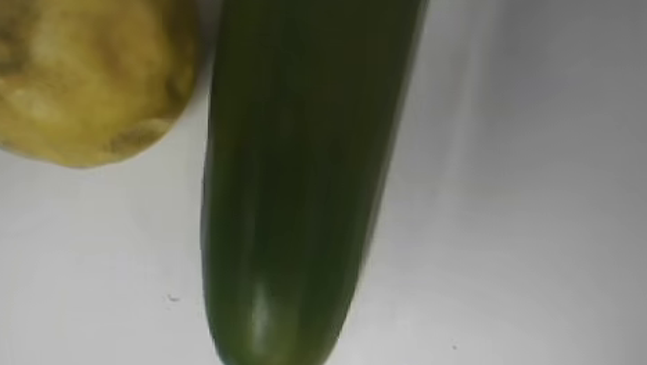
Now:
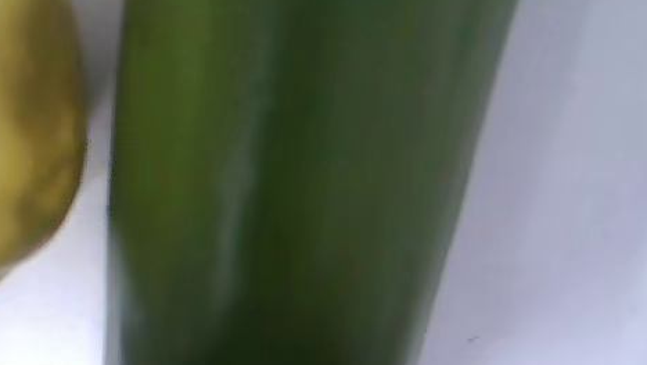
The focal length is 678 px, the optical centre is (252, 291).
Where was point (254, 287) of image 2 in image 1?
[279, 116]
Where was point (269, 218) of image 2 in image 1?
[285, 78]
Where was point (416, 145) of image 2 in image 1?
[360, 41]
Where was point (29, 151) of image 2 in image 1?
[173, 52]
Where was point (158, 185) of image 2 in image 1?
[233, 70]
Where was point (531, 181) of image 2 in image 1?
[461, 89]
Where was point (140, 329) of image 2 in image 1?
[224, 153]
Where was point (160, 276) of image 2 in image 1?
[233, 119]
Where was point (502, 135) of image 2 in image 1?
[441, 61]
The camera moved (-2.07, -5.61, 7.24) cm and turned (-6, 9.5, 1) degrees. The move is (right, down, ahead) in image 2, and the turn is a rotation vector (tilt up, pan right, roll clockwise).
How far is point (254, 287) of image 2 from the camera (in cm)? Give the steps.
Same point in image 1: (279, 116)
Lens distortion: small
Without the rotation = (279, 116) rotated by (6, -9.5, -1) degrees = (161, 37)
Shift in y = 37 - 287 = -250 px
Pixels from centre = 37 - 291 = -254 px
Depth = (focal length * move down - pixels from centre * move ahead) / shift = (678 * (-5.61) - (-254) * 7.24) / (-250) = (-3803.58 - (-1838.96)) / (-250) = -1964.62 / (-250) = 7.9 cm
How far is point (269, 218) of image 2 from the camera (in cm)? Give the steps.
Same point in image 1: (285, 78)
Lens distortion: small
Without the rotation = (285, 78) rotated by (6, -9.5, -1) degrees = (167, -4)
Shift in y = -4 - 218 = -222 px
Pixels from centre = -4 - 291 = -295 px
Depth = (focal length * move down - pixels from centre * move ahead) / shift = (678 * (-5.61) - (-295) * 7.24) / (-222) = (-3803.58 - (-2135.8)) / (-222) = -1667.78 / (-222) = 7.5 cm
